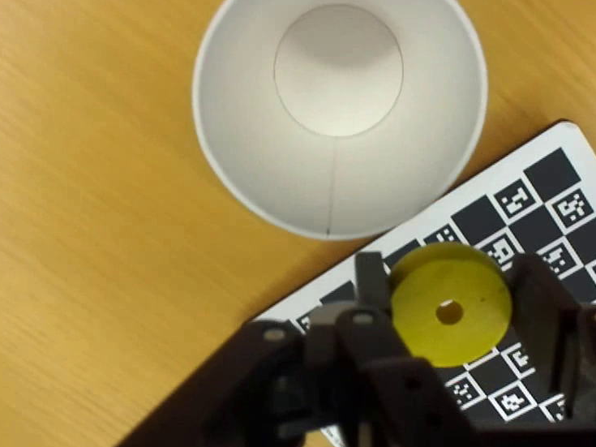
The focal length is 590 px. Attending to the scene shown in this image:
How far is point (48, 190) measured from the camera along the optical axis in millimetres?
312

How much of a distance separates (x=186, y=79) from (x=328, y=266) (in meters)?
0.118

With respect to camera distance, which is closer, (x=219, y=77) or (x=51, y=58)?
(x=219, y=77)

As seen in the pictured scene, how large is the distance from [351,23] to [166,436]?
0.219m

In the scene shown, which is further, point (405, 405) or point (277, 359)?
point (277, 359)

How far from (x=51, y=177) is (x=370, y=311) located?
0.233 metres

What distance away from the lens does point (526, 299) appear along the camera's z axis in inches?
5.93

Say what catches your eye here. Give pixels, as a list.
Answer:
- yellow ring (449, 341)

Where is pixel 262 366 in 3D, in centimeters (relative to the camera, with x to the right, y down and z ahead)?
(-0.6, 2.6, 10.9)

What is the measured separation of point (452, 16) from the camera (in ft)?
0.569

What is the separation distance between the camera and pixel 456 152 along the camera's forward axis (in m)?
0.187

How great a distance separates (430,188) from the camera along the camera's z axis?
19.2cm

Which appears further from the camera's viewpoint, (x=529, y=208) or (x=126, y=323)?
(x=126, y=323)

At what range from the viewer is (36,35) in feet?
0.941

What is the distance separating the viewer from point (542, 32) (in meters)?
0.269

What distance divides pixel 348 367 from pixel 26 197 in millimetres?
253

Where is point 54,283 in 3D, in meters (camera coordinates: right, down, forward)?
(-0.129, 0.032, 0.329)

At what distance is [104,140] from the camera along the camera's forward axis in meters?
0.301
